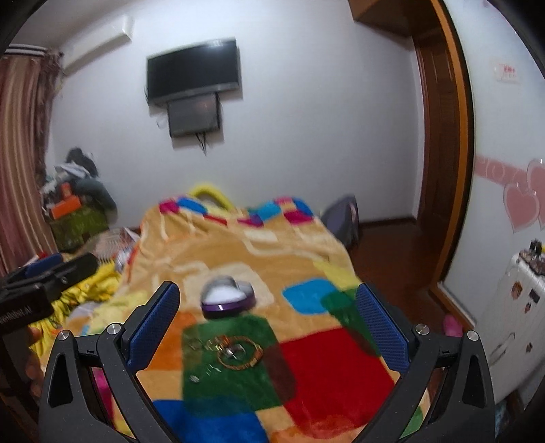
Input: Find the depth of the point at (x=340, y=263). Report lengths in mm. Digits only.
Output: 646
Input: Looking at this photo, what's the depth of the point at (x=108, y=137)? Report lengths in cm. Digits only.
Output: 135.0
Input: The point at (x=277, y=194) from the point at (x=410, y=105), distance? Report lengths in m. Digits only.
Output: 1.628
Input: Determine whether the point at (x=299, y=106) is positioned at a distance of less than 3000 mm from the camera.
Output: yes
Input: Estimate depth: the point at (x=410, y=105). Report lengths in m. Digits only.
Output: 1.433
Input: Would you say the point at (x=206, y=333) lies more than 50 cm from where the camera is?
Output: no
